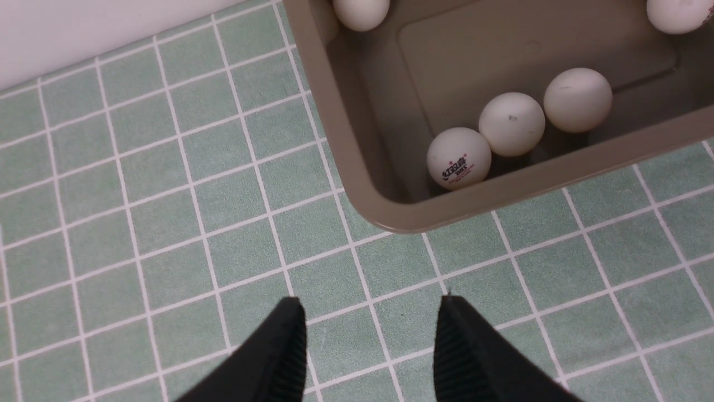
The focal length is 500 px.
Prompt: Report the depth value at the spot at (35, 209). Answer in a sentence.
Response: From the lens, the spot at (35, 209) is about 36.5 cm away.

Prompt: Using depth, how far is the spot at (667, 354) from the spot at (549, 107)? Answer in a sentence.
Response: From the spot at (667, 354) to the spot at (549, 107) it is 16.5 cm.

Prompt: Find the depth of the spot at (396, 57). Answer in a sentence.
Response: The spot at (396, 57) is at a depth of 36.6 cm.

